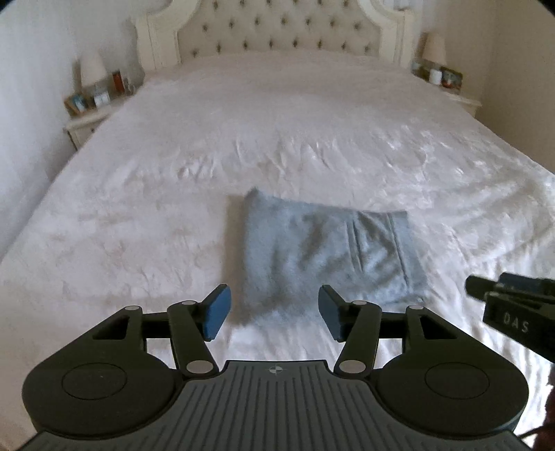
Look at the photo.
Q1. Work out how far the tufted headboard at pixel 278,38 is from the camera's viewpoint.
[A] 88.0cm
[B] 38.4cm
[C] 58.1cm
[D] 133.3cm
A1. D

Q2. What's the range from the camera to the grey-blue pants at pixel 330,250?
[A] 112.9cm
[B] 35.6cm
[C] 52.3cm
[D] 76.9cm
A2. B

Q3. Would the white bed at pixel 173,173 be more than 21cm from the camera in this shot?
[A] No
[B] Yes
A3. B

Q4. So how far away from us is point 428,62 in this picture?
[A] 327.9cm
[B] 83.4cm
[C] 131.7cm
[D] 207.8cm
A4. C

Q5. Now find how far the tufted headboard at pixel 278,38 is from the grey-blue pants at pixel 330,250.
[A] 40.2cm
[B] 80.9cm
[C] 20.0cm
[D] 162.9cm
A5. D

